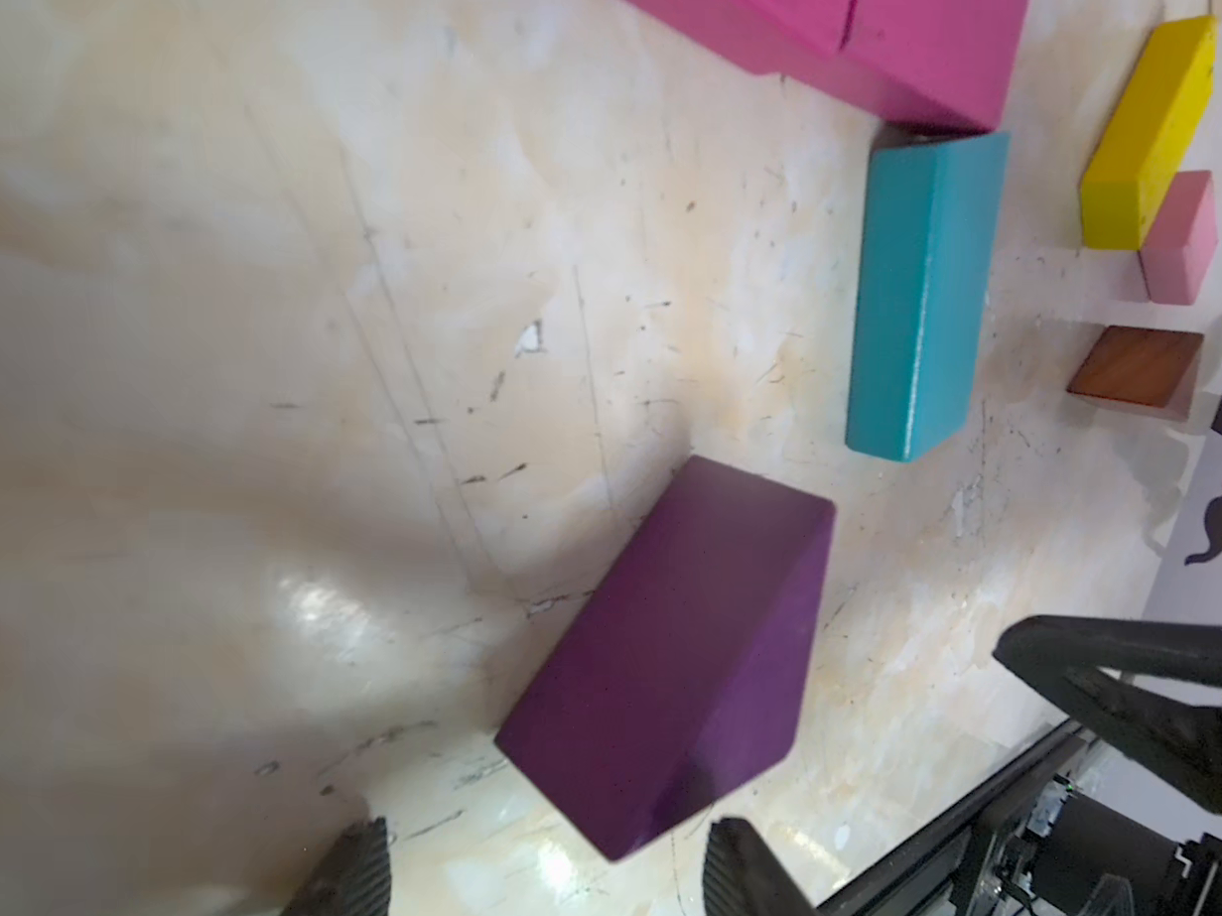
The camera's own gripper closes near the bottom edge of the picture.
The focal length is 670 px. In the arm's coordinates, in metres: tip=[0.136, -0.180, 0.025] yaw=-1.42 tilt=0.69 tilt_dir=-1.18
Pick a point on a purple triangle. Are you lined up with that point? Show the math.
Purple triangle: pixel (671, 649)
Going straight down, the gripper lands at: (467, 788)
Gap right in the image: about 0.025 m
Gap up in the image: about 0.025 m
Image right, in the arm's axes = (cos(yaw), sin(yaw)) = (cos(-1.42), sin(-1.42)) = (0.150, -0.989)
Image up, in the arm's axes = (-sin(yaw), cos(yaw)) = (0.989, 0.150)
Move = gap right * image right + gap up * image up = 0.025 * (0.150, -0.989) + 0.025 * (0.989, 0.150) = (0.028, -0.021) m
Goal = tip + move = (0.136, -0.180) + (0.028, -0.021) = (0.164, -0.201) m
Distance to move = sqrt(0.028^2 + (-0.021)^2) = 0.035 m
Lined up (within 0.02 m)? 0.035 >= 0.02, so no
